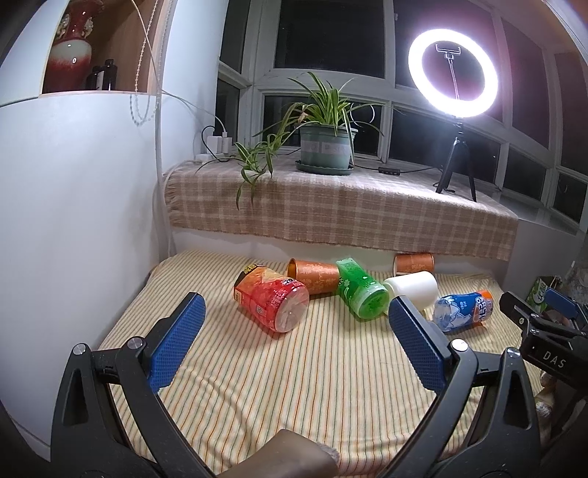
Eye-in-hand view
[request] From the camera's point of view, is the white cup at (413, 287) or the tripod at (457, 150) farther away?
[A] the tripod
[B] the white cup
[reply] A
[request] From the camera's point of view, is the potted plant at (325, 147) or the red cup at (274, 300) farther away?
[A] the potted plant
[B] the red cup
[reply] A
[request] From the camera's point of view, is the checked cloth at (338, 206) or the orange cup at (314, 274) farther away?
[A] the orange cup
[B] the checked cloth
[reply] B
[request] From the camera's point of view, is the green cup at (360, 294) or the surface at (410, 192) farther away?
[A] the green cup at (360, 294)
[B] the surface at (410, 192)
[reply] B
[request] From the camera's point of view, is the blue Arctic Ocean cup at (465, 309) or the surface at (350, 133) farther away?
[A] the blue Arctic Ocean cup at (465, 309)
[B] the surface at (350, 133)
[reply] B
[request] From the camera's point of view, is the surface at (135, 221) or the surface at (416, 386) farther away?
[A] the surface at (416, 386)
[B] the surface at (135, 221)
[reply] B
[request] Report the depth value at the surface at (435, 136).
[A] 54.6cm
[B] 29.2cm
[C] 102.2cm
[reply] C
